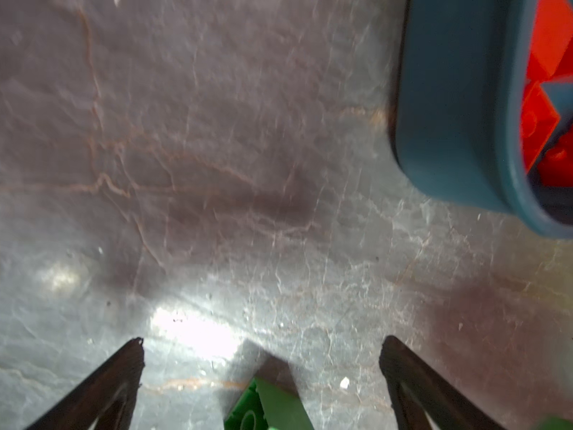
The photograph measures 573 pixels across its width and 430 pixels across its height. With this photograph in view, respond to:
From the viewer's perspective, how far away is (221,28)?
110 mm

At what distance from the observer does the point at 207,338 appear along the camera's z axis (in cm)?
12.9

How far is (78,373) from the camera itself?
10.7 cm

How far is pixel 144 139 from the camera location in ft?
0.343

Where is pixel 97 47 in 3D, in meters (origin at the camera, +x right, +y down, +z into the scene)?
(-0.080, -0.066, 0.093)

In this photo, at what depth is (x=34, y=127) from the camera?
0.291 ft

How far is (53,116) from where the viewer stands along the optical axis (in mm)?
91

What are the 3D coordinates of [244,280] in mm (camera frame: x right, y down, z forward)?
(-24, 34, 132)

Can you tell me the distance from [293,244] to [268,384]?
81 mm

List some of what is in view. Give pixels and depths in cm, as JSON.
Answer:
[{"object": "teal tub", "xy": [453, 111], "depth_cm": 10.9}]

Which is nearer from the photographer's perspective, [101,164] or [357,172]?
[101,164]

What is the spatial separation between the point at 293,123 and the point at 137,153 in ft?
0.258

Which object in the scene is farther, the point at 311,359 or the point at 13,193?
the point at 311,359

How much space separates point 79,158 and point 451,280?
24.1 centimetres

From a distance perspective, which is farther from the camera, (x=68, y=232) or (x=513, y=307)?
(x=513, y=307)

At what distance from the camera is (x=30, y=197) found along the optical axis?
9.1 cm

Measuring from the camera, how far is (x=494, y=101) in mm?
94

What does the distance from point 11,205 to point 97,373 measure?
78mm
